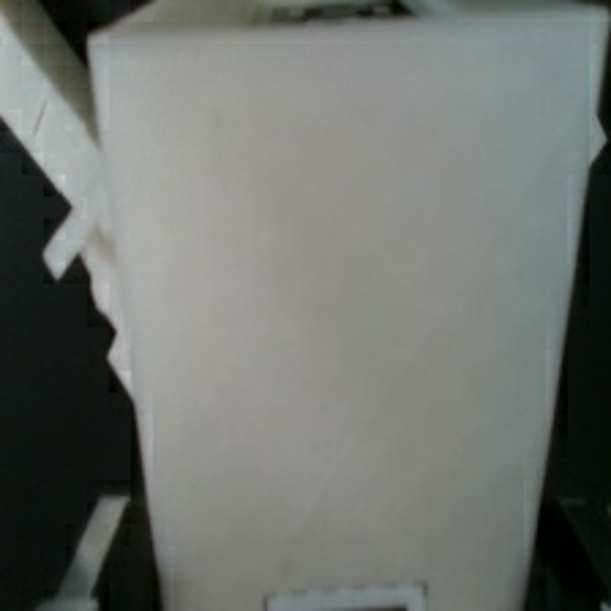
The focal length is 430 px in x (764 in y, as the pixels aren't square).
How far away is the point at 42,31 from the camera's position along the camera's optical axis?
17.6cm

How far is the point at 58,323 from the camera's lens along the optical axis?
9.27 inches

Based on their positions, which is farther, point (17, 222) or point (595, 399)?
point (595, 399)

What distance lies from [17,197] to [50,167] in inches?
2.35

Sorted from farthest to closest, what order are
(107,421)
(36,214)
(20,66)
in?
(107,421) → (36,214) → (20,66)

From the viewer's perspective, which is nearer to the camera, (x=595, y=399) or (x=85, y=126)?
(x=85, y=126)

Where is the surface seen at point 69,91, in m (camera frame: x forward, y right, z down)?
(0.173, -0.096, -0.047)

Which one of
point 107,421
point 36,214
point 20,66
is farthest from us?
point 107,421

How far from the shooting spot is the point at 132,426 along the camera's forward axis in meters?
0.255

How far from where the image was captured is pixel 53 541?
0.894 feet

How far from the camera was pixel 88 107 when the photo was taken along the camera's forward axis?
0.179m

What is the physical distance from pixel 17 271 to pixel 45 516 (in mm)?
94

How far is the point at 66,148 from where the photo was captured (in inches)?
6.78

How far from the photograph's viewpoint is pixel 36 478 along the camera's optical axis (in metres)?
0.260

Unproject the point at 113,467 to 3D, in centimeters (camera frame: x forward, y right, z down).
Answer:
(26.2, -11.9, 5.7)

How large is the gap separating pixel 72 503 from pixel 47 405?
41 mm

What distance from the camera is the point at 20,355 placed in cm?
23.9

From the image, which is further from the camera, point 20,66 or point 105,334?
point 105,334

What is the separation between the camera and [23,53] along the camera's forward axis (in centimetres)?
16.3

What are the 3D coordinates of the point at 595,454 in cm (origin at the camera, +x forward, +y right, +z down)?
(27.4, 18.2, 5.5)

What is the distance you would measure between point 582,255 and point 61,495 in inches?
12.36

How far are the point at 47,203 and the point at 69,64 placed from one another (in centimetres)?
5.6
